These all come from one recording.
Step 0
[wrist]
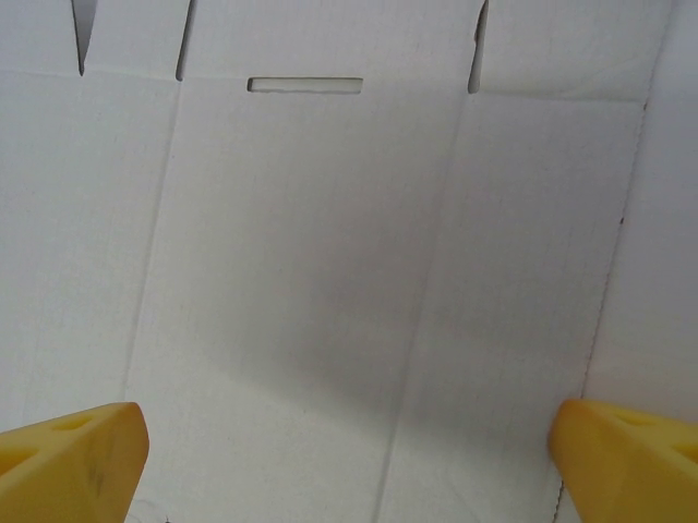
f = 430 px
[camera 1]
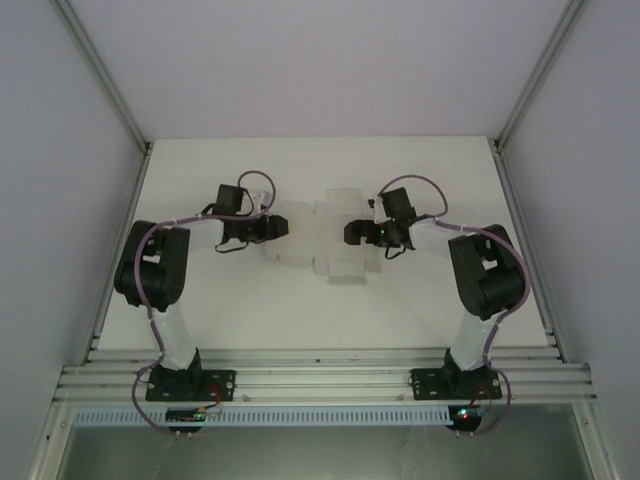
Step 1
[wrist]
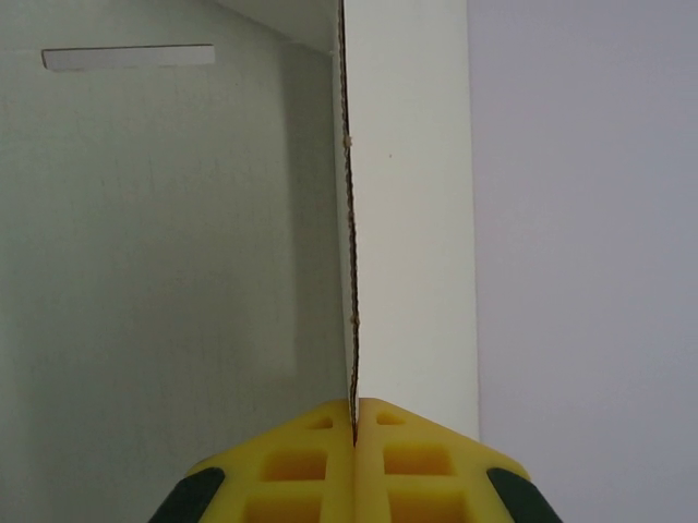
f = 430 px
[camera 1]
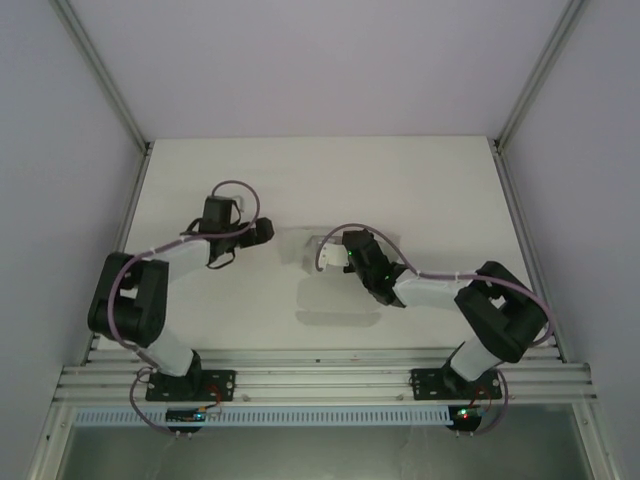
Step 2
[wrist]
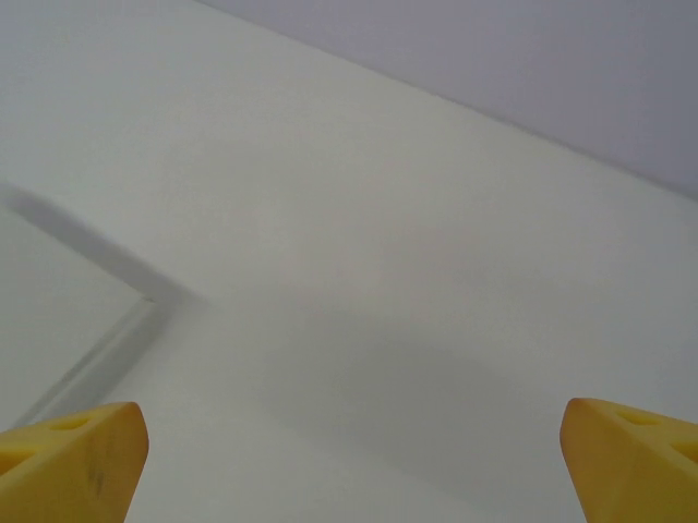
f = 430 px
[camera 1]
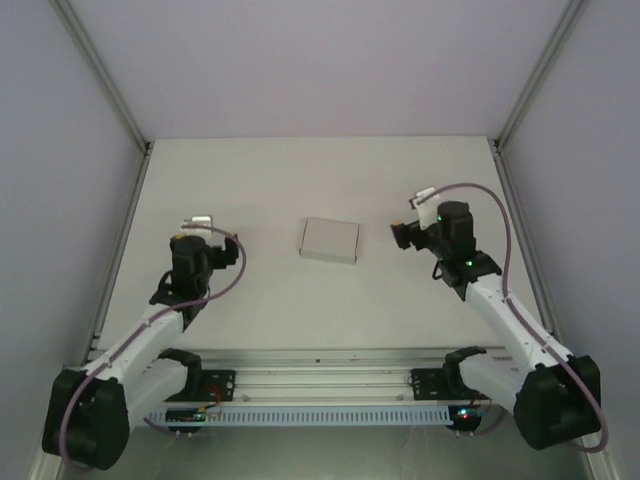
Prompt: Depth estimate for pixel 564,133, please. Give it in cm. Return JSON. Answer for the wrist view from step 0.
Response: {"value_cm": 9.5}

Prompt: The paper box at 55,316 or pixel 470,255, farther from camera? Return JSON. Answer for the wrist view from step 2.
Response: {"value": "pixel 470,255"}

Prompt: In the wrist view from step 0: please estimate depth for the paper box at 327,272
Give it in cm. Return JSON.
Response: {"value_cm": 11.6}

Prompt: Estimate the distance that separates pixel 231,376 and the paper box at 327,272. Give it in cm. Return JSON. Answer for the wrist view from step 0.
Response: {"value_cm": 4.4}

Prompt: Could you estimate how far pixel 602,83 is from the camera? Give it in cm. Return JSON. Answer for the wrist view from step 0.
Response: {"value_cm": 9.2}

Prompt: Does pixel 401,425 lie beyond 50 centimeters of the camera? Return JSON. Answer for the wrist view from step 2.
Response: {"value": false}

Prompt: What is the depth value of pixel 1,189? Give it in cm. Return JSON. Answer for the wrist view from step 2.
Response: {"value_cm": 30.6}

